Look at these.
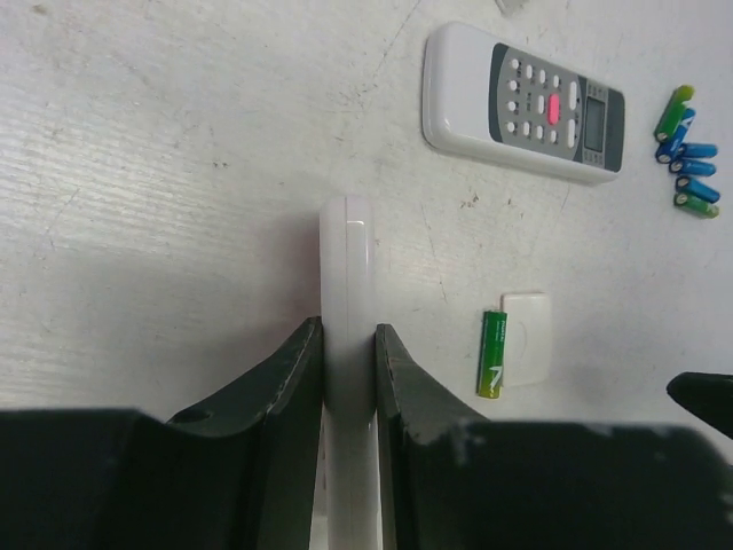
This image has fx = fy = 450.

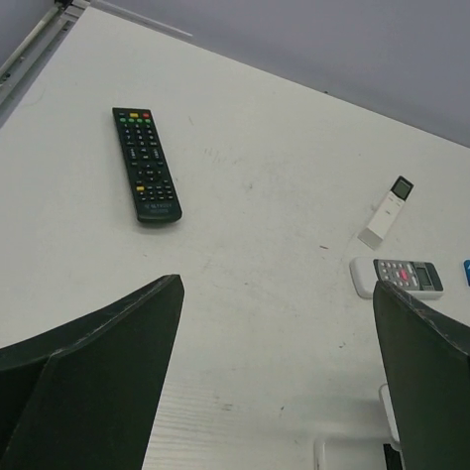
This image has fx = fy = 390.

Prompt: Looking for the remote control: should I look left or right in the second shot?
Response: Left

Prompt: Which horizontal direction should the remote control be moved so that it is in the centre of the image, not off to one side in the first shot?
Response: Left

